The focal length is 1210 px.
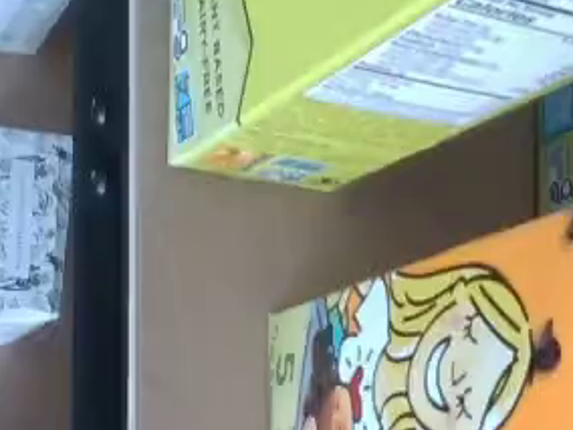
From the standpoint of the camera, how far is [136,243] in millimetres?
316

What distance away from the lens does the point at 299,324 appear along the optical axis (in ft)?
0.99

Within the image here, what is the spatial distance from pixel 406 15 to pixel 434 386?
7.0cm

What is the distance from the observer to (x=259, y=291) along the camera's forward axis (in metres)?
0.33

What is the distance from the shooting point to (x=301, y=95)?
263 millimetres

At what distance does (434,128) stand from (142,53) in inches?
3.56

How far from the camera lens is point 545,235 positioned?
0.672 ft

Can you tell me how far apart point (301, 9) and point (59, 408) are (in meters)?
0.73

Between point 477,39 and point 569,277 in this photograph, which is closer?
point 569,277

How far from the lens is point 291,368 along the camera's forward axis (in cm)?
30.4

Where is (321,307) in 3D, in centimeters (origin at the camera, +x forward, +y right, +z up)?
(29.3, 0.9, -2.2)

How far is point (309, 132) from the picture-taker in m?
0.29

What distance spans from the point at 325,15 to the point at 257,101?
0.03 m

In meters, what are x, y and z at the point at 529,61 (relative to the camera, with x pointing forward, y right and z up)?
(0.239, 0.047, 0.029)

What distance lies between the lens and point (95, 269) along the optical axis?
348mm

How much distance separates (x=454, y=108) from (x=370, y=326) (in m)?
0.05

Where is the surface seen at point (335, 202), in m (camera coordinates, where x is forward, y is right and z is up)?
(0.339, 0.014, 0.003)

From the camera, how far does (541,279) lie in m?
0.20

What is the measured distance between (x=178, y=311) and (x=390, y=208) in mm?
70

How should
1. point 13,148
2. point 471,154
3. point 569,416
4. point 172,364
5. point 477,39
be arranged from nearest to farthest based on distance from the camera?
point 569,416 < point 477,39 < point 172,364 < point 471,154 < point 13,148

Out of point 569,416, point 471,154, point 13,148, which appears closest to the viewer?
point 569,416

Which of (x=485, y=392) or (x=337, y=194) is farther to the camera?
(x=337, y=194)
